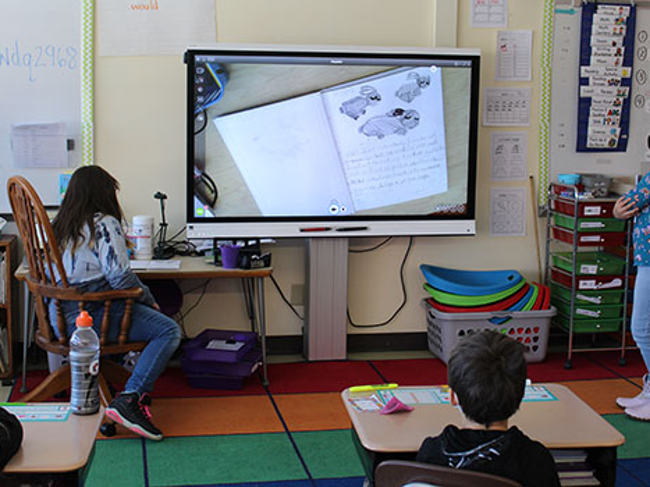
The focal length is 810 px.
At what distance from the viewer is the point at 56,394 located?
145 inches

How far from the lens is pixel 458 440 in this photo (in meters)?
1.76

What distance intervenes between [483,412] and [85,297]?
202 cm

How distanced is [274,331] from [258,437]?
1.26 m

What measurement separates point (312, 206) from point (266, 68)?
76cm

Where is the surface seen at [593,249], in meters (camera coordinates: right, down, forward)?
(1.63, 0.04, 4.92)

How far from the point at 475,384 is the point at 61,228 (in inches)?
84.0

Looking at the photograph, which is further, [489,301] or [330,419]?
[489,301]

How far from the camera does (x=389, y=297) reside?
4.79 metres

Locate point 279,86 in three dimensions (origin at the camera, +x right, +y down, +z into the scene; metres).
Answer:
(-0.24, -0.82, 4.24)

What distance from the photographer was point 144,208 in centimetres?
442

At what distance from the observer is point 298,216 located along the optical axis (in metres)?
4.34

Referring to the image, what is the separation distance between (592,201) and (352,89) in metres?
1.43

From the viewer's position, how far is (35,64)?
4.19m

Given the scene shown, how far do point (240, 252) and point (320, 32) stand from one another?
135 cm

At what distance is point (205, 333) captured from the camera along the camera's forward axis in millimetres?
4358

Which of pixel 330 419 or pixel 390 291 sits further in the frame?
pixel 390 291

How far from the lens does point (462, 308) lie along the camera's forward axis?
4.47m

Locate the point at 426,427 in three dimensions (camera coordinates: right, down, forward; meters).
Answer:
(0.26, 0.48, 2.10)

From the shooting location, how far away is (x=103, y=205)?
133 inches
